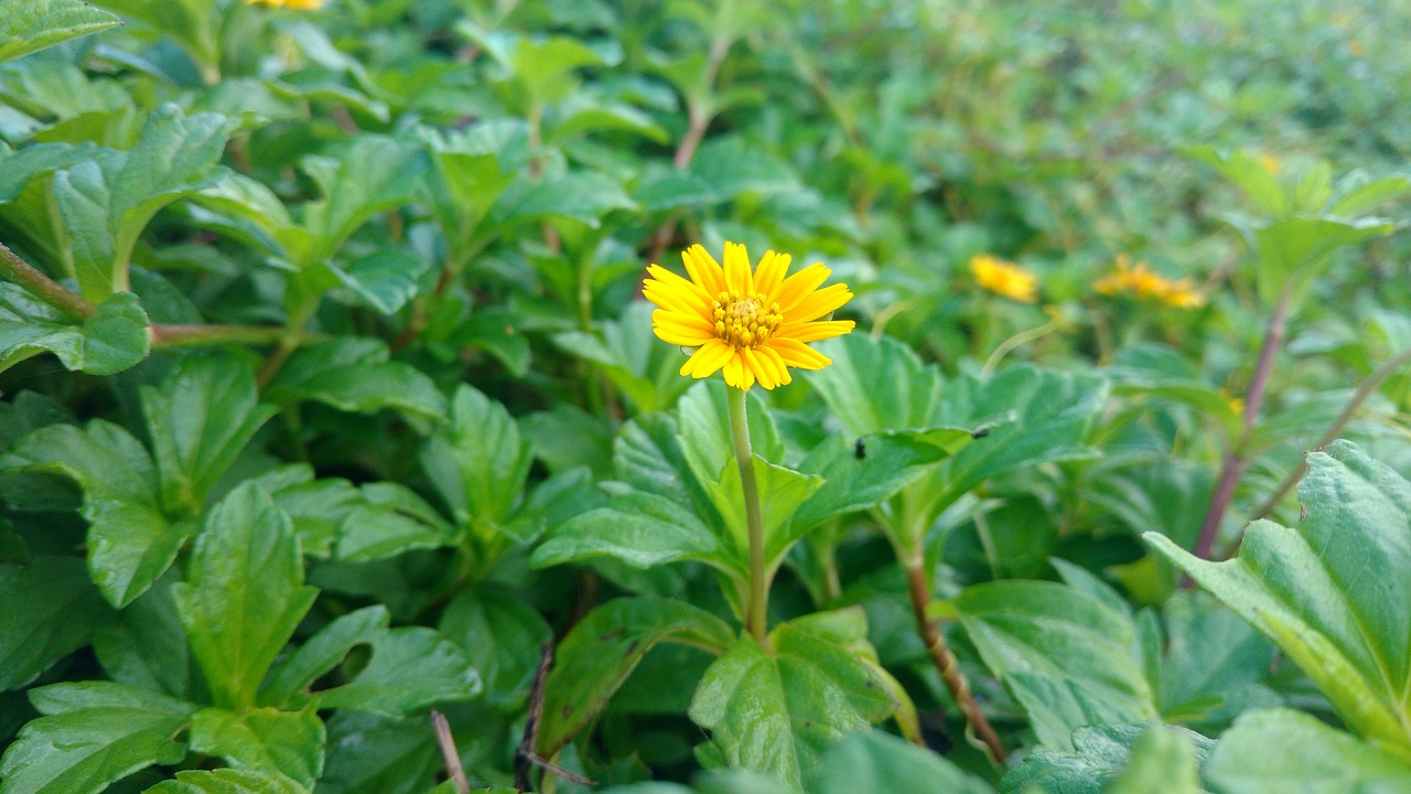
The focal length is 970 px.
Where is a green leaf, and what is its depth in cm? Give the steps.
Location: (241, 596)
Edge pixels: (230, 708), (256, 487)
Size in the image = √((256 − 230)² + (708 − 487)²) = 223 px
Physical size ≈ 2.9 cm
Distance = focal length × physical size / size in the image = 970 × 2.9 / 223 = 12.6 cm
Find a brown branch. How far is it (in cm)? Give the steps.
Location: (951, 669)
Edge pixels: (906, 569), (997, 763)
Size in the image = √((997 − 906)² + (763 − 569)²) = 214 px
Physical size ≈ 3.3 cm
Distance = focal length × physical size / size in the image = 970 × 3.3 / 214 = 15.0 cm
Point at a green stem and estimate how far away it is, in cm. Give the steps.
Location: (751, 521)
Edge pixels: (736, 390), (762, 644)
Size in the image = √((762 − 736)² + (644 − 390)²) = 255 px
Physical size ≈ 3.2 cm
Distance = focal length × physical size / size in the image = 970 × 3.2 / 255 = 12.2 cm
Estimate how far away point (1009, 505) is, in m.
0.189
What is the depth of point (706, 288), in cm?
12.6
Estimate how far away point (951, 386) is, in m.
0.161
